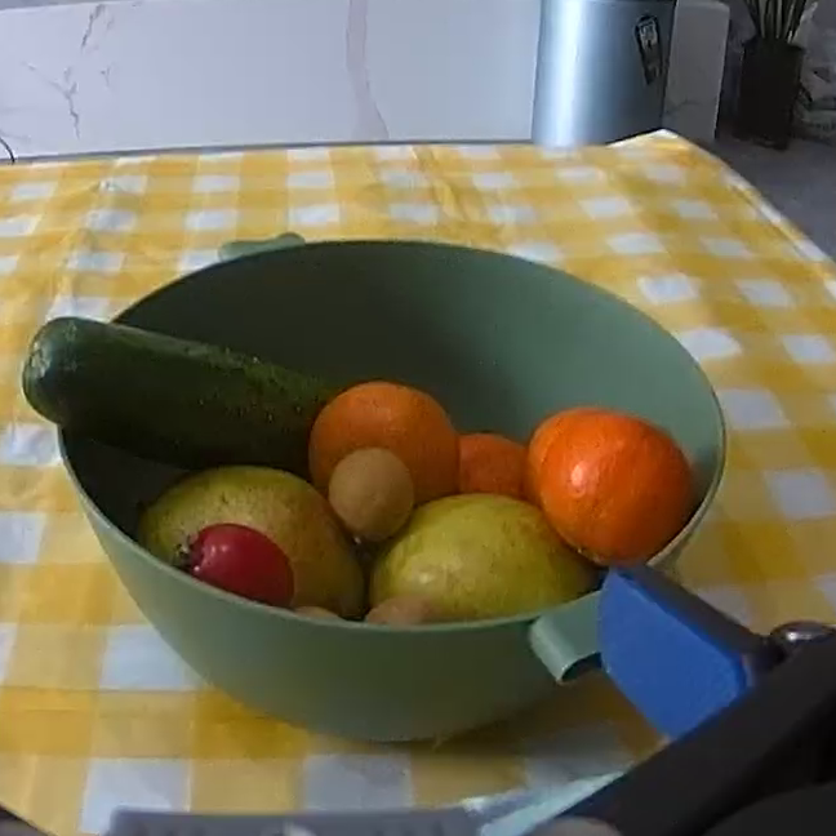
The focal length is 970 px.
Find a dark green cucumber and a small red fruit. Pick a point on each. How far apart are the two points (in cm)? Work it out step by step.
Dark green cucumber: at (178, 392), depth: about 27.2 cm
Small red fruit: at (243, 563), depth: about 23.2 cm
Difference in the image plane: about 4.4 cm
Depth difference = 27.2 - 23.2 = 4.0 cm
Straight-line distance = sqrt(difference in the image plane^2 + depth difference^2) = sqrt(4.4^2 + 4.0^2) = 5.9 cm
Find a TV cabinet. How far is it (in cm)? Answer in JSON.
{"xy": [49, 76], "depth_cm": 177.4}
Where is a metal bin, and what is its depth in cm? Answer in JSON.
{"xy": [604, 50], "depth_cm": 155.2}
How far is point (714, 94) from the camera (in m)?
1.846
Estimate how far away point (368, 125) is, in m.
1.858
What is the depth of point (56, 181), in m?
0.645
